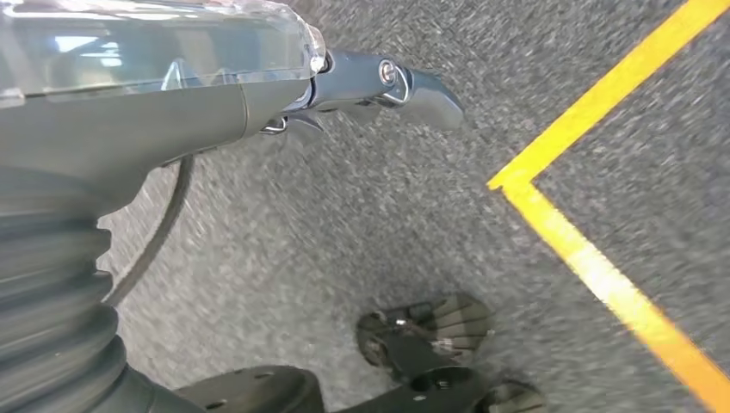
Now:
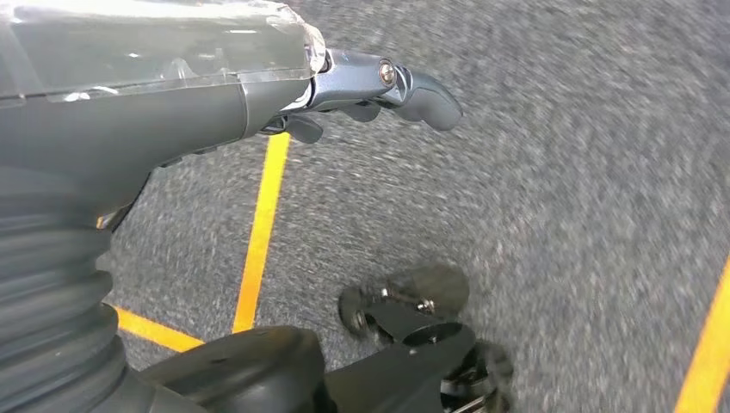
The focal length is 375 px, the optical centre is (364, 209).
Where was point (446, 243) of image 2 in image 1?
[465, 274]
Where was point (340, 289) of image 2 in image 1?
[356, 316]
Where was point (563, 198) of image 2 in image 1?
[591, 233]
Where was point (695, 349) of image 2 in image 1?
out of view
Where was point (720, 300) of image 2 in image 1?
out of view
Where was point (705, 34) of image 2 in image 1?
out of view
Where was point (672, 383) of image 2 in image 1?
out of view
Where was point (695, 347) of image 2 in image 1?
out of view
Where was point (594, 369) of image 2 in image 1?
out of view
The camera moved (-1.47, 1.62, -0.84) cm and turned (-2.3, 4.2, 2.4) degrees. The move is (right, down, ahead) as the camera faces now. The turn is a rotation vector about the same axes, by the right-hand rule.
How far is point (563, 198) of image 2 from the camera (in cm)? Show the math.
Match in image 1: (591, 233)
Lens distortion: small
Corrected for the turn = (591, 233) rotated by (2.3, -4.2, -2.4) degrees = (555, 209)
Disparity in y = 209 - 198 = 11 px
Pixels from centre = 209 - 209 = 0 px
Depth = (focal length * move down - pixels from centre * move ahead) / disparity = (375 * 1.62 - 0 * (-0.84)) / 11 = (607.5 - 0) / 11 = 607.5 / 11 = 55.2 cm
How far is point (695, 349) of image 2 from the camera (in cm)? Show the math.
Match in image 1: out of view, so can't triangulate
Depth by eye ≈ 52.3 cm
